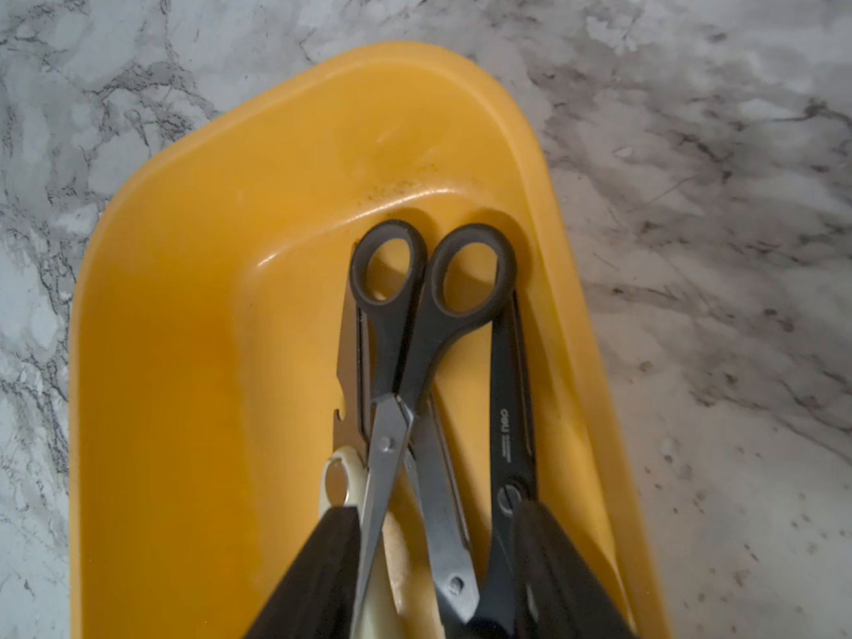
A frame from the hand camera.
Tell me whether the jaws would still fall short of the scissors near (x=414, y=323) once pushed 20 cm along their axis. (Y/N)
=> N.
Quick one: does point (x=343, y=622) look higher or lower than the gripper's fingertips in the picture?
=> Lower.
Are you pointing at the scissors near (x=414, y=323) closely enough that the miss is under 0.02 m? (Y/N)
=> Y.
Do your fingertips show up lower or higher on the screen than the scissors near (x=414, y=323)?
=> Lower.
